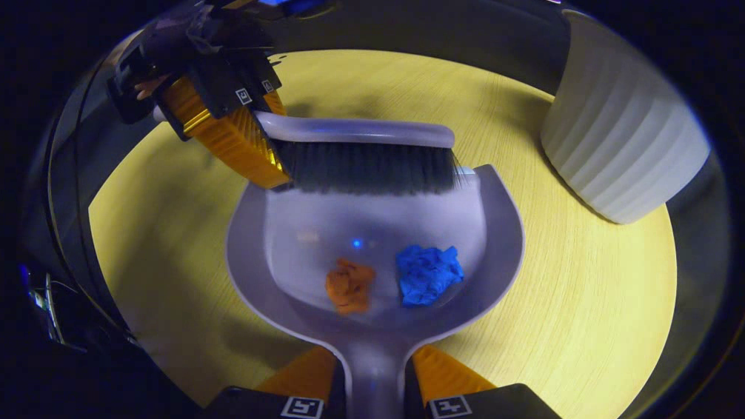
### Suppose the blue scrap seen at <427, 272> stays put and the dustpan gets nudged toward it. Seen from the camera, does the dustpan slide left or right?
right

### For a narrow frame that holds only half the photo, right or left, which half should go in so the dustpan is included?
left

